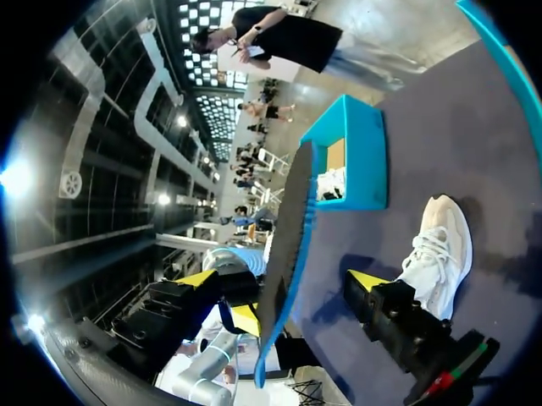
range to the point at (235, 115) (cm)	650.3
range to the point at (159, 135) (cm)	477.4
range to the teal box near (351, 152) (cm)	37.8
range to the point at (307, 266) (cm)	84.0
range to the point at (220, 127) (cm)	673.9
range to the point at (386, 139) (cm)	41.2
